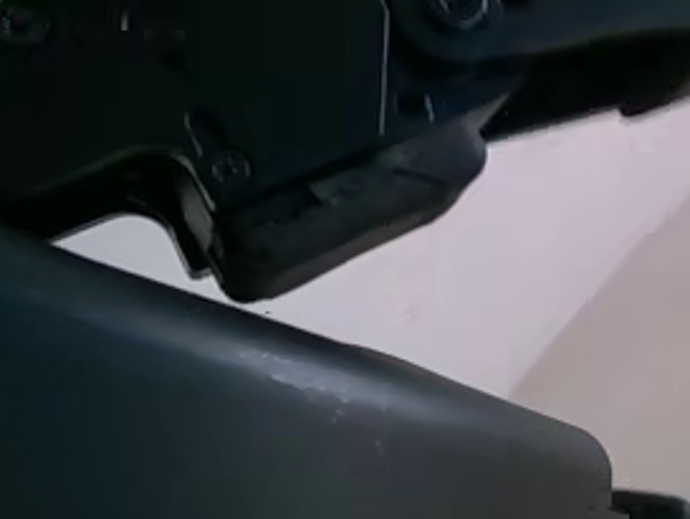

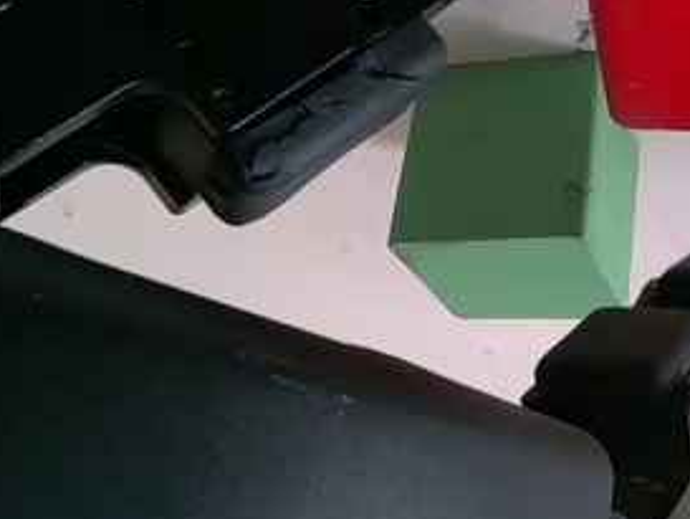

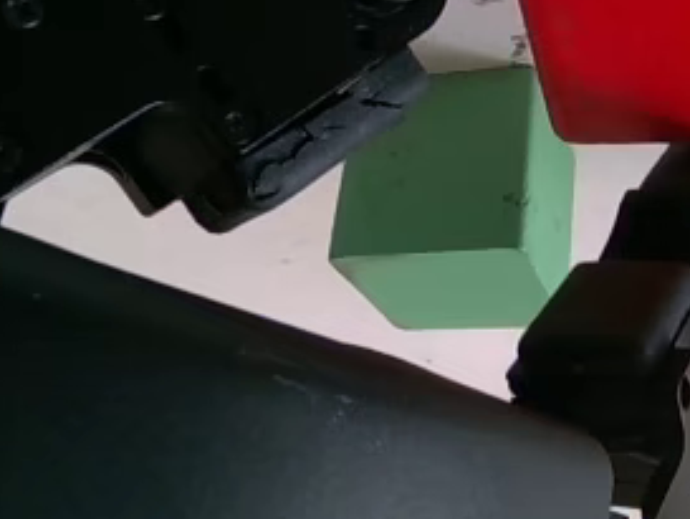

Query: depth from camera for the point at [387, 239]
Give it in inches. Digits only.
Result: 8.7
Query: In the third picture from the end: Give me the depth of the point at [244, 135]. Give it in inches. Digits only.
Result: 3.3
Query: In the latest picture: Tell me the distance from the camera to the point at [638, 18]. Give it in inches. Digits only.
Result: 5.3
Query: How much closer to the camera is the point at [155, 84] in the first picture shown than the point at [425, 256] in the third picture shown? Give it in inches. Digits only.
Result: 5.3
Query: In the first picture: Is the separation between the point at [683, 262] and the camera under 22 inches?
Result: No.
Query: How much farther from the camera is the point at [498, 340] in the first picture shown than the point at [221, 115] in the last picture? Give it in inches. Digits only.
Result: 22.2
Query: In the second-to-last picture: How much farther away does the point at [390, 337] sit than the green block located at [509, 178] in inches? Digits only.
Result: 8.4
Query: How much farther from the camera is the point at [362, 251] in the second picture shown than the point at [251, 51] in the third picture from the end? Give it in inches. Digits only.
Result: 10.3
